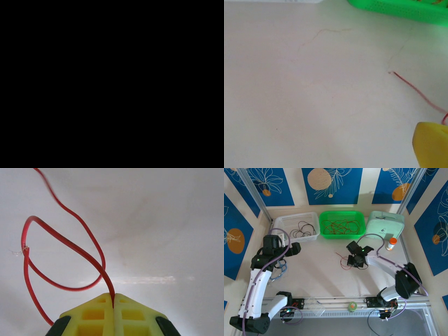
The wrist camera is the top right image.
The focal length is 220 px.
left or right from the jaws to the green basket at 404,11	right
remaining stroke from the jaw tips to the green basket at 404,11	357 mm
